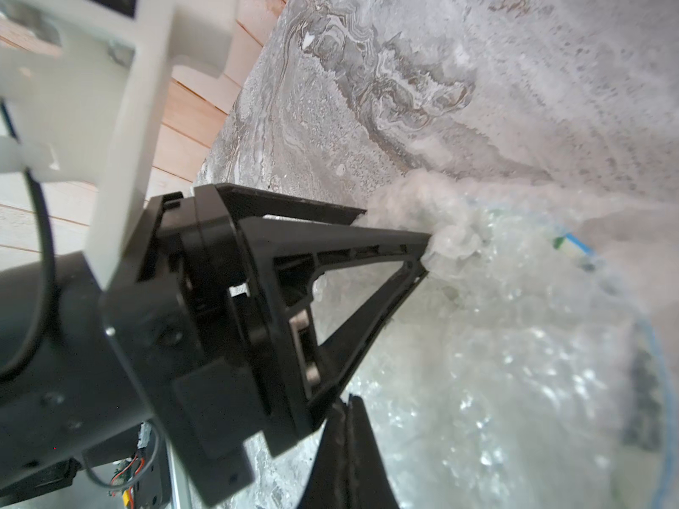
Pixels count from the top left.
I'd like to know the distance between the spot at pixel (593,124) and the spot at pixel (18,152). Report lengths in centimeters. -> 21.8 centimetres
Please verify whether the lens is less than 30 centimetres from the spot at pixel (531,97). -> yes
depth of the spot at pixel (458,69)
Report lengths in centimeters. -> 19.1 centimetres
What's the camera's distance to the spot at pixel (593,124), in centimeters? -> 13.6 centimetres
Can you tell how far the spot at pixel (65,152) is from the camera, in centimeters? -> 7.6 centimetres
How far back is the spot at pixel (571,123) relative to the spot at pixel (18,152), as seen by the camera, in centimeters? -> 7.0 centimetres
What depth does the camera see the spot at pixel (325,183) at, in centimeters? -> 25.8 centimetres
